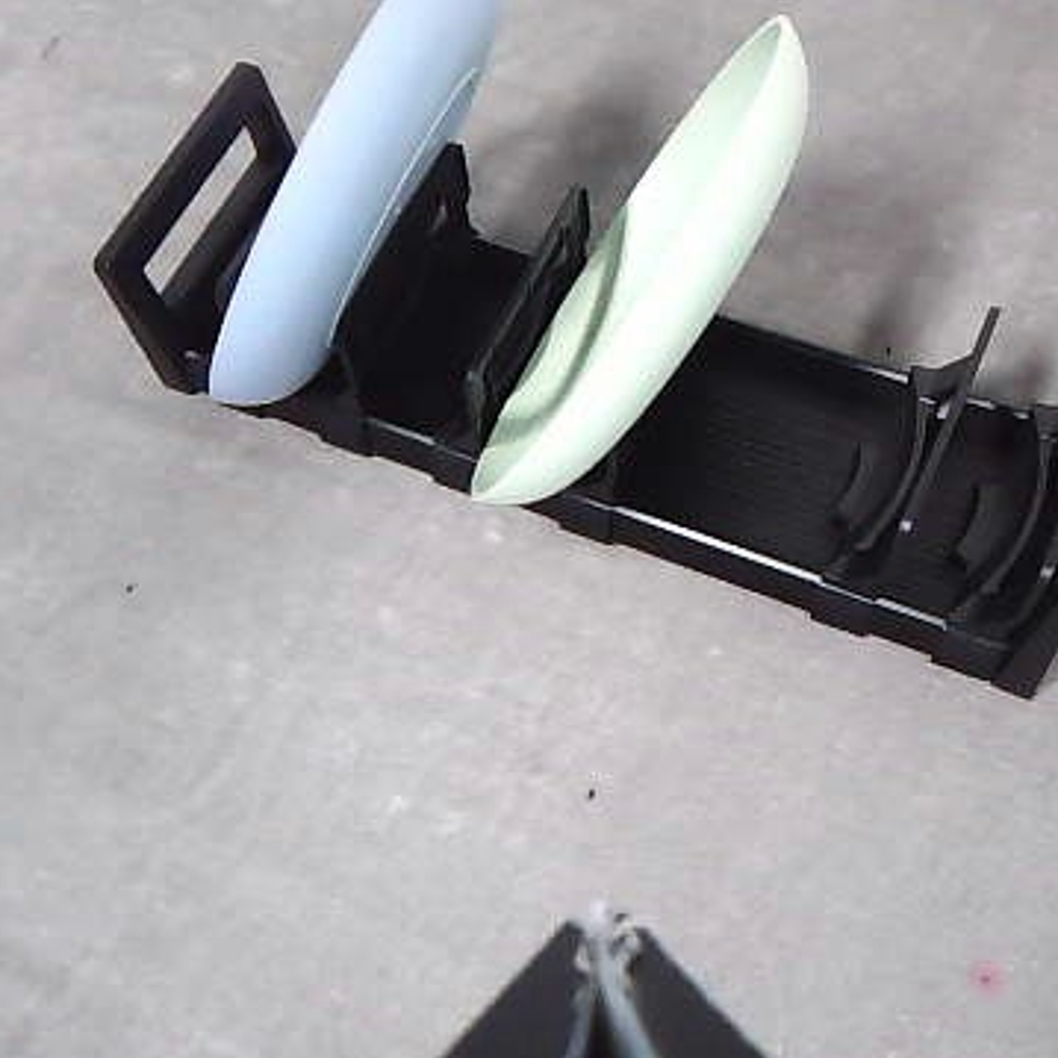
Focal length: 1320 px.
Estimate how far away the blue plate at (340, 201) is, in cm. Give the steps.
True size ≈ 4.3 cm
Opposite edges: (291, 160), (396, 220)
Size in the image = sqrt((396 - 291)^2 + (220 - 160)^2) = 121 px
Depth = focal length * true size / size in the image = 1320 * 4.3 / 121 = 46.9 cm
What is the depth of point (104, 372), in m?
0.61
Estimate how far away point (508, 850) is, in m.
0.51
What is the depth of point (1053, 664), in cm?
52.5
